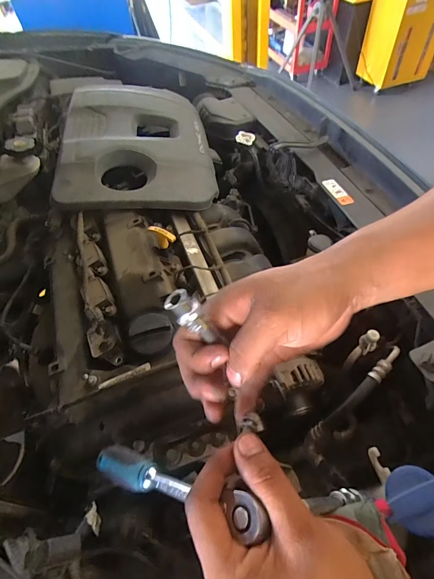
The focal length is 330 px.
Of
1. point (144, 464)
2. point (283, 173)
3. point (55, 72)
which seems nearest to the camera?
point (144, 464)

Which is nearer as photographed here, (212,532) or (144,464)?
(212,532)

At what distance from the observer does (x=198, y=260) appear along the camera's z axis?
1.899 feet

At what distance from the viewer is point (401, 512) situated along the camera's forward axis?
13.45 inches

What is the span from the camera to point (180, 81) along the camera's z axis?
103.5 cm

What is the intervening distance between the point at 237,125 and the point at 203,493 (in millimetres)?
812

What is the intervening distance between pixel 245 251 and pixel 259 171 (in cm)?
20.2

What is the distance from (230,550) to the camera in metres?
0.18

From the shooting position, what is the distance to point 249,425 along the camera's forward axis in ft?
0.75

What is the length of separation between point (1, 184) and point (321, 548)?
2.812 feet

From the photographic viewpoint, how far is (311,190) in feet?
2.14

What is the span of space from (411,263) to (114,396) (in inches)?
14.37

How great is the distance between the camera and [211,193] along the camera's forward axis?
645 millimetres

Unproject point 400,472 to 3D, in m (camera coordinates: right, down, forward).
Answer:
(0.205, 0.205, 0.369)

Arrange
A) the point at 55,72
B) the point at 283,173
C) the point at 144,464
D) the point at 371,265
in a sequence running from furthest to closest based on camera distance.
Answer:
1. the point at 55,72
2. the point at 283,173
3. the point at 144,464
4. the point at 371,265

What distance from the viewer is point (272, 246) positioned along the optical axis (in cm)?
105.0

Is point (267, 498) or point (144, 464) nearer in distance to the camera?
point (267, 498)

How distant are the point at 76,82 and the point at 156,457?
1069mm

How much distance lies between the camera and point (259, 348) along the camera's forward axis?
0.21 metres

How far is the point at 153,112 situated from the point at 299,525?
0.83m

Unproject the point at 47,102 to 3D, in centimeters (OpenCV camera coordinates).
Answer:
(-45.8, -50.3, 88.9)

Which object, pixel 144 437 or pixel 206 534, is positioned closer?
pixel 206 534

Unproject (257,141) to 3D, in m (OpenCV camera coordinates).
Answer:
(0.096, -0.346, 0.773)
